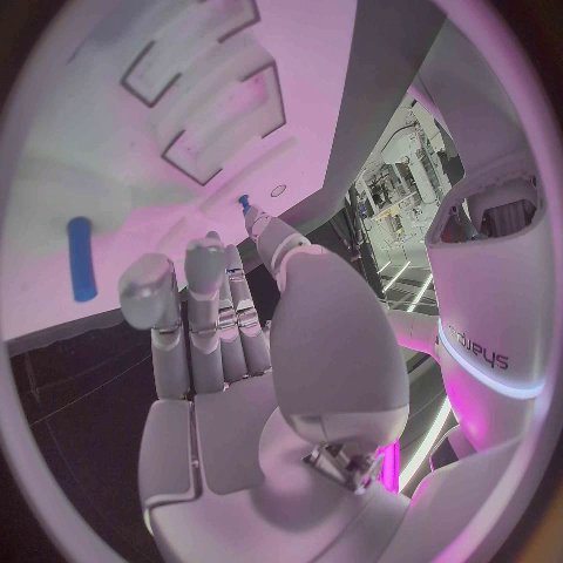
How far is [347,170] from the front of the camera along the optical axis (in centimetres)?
26.4

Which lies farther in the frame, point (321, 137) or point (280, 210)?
point (280, 210)

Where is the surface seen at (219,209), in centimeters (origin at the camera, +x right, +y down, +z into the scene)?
(-6.3, -6.4, 16.4)

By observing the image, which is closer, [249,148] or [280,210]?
[249,148]

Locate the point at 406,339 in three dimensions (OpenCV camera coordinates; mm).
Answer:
(390, 141, 366)

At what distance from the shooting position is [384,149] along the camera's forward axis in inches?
65.40

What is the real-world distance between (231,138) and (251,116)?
0.016m

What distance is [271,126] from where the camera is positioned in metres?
0.081

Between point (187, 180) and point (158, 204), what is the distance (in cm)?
3.1

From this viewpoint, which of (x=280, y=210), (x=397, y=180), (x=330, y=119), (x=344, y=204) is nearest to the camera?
(x=330, y=119)

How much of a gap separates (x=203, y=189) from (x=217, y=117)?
0.073m

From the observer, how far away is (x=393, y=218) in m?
2.208

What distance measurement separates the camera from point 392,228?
2245 mm

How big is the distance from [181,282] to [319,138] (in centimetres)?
31.7

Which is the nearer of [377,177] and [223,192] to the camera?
[223,192]

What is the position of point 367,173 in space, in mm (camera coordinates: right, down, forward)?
(1592, -1503, 2233)

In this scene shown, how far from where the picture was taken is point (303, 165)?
176mm

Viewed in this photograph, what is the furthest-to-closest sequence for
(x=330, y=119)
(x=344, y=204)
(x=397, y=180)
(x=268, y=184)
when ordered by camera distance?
(x=397, y=180) > (x=344, y=204) > (x=268, y=184) > (x=330, y=119)

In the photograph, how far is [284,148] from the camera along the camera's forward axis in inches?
5.15

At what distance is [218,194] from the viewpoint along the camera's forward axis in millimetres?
141

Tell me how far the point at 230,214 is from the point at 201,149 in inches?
4.56

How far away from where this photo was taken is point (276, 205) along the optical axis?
24.0 centimetres

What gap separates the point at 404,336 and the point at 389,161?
2458mm
